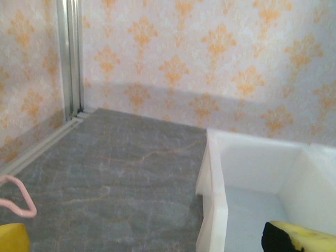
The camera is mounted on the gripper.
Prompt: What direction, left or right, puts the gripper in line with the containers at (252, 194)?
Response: Right, I think.

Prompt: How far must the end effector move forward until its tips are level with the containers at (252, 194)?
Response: About 0.185 m along the axis.

